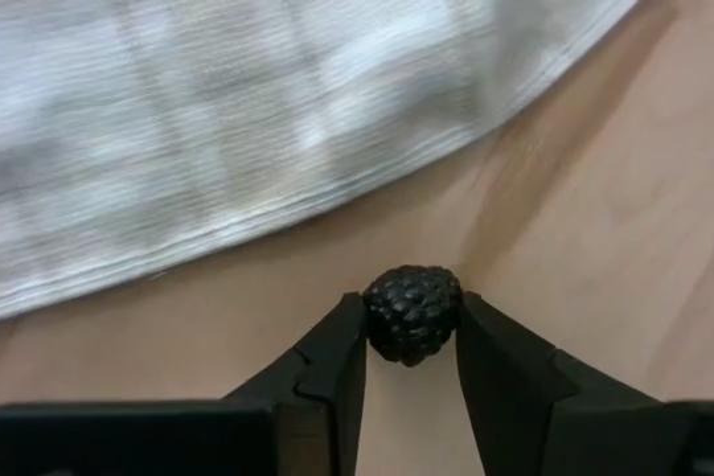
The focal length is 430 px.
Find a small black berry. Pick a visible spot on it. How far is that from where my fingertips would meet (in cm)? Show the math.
Where the fingertips would meet: at (417, 316), depth: about 11.0 cm
Small black berry: at (413, 314), depth: about 9.7 cm
Forward = object depth - fingertip depth = 9.7 - 11.0 = -1.3 cm
Right of the fingertips: about -0.2 cm
Down from the fingertips: about -0.3 cm
Straight-line distance = sqrt(forward^2 + right^2 + down^2) = sqrt((-1.3)^2 + (-0.2)^2 + (-0.3)^2) = 1.3 cm
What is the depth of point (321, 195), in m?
0.105
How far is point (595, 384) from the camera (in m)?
0.063
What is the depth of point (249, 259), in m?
0.109
